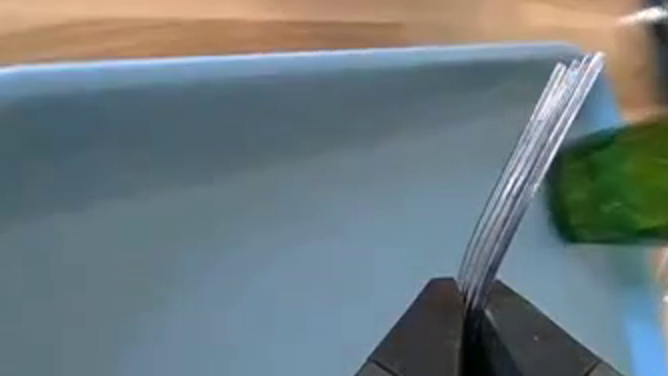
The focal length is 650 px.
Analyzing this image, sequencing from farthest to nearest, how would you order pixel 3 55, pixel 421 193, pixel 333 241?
pixel 421 193 → pixel 333 241 → pixel 3 55

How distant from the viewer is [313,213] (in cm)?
26.2

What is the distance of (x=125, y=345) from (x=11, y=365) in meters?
0.031

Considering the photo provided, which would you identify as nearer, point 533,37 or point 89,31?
point 89,31

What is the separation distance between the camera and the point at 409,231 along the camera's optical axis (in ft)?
0.988

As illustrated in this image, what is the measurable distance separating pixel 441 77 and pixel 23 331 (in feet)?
0.744

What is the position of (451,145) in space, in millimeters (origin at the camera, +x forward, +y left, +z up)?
(335, -62, 22)

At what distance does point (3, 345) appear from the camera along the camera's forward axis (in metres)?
0.180

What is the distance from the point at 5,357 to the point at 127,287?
3.7 centimetres

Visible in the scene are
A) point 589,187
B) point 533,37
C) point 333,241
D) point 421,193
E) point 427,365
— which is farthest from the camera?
point 533,37

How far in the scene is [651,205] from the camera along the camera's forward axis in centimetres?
34.8

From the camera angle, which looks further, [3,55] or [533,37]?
[533,37]

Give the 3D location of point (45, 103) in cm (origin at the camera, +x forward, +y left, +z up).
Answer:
(18.5, 7.7, 2.3)

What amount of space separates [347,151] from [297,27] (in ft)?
0.181

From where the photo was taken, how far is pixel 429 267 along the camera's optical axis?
12.08 inches

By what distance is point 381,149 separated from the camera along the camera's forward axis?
0.970ft

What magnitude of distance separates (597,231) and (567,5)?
18.5 centimetres

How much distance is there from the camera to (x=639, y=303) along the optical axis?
452 millimetres

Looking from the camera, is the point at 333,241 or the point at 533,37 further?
the point at 533,37

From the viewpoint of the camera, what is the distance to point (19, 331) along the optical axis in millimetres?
183

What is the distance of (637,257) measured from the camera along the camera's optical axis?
455 mm

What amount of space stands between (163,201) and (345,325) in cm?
9.1

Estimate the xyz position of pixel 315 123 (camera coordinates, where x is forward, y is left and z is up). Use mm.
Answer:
(269, 7, 27)
